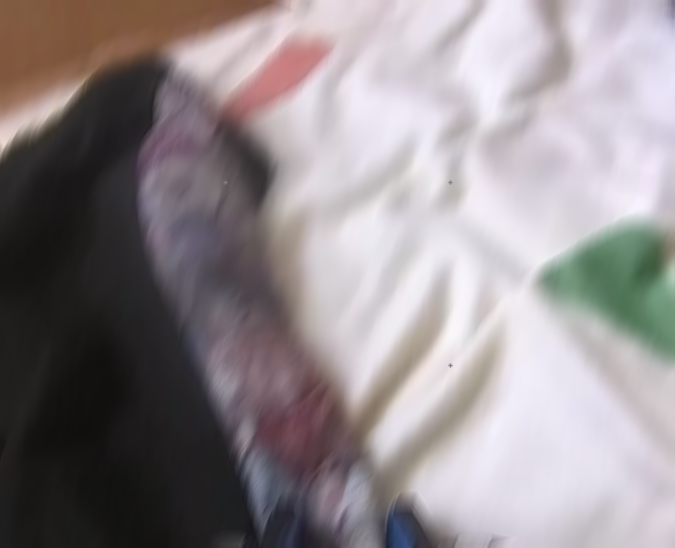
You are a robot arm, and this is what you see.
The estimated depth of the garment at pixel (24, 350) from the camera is 0.218 meters.
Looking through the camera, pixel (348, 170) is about 0.257 meters away.
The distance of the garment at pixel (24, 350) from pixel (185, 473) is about 0.094 meters.
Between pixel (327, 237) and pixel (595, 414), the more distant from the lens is pixel (327, 237).
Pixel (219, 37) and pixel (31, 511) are 0.329 meters apart.
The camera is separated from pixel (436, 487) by 0.159 meters.
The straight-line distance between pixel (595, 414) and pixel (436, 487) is 0.048 meters.
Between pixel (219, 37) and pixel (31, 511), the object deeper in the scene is pixel (219, 37).
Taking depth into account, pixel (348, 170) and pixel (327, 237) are 0.037 meters apart.
